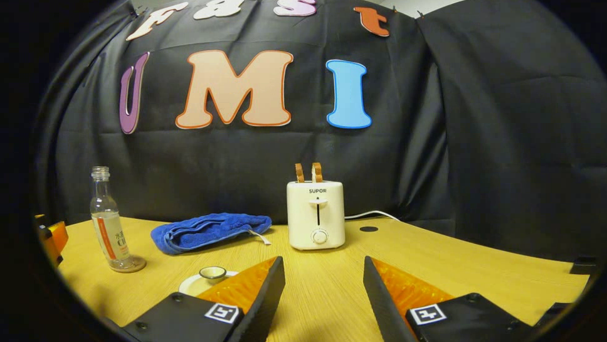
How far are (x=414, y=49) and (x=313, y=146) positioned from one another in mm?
790

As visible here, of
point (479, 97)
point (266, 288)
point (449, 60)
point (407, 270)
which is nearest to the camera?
point (266, 288)

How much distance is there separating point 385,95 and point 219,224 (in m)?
0.785

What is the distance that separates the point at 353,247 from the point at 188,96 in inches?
28.37

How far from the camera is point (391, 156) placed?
697 mm

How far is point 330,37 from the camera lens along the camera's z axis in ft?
2.176

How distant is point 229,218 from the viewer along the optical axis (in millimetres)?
549

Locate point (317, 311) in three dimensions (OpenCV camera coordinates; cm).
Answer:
(1.1, 20.6, 20.2)

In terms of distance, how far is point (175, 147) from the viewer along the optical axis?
57.3cm

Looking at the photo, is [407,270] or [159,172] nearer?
[407,270]

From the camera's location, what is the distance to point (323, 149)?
2.208 ft

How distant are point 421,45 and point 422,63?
171 mm

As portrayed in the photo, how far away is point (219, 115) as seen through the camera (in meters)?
0.593

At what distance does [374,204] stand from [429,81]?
2.297 feet

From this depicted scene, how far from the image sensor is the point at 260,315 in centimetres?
7.8

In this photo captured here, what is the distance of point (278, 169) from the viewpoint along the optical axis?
65.2cm

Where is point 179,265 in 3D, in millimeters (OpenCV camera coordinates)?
(-258, 208, 308)

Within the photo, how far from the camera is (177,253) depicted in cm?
35.7

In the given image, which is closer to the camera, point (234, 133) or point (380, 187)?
point (234, 133)

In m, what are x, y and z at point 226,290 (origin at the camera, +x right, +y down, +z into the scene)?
(-0.050, 0.081, 0.096)

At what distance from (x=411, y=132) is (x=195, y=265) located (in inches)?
33.63

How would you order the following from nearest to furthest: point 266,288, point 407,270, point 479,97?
point 266,288, point 407,270, point 479,97

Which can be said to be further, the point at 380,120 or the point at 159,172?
the point at 380,120
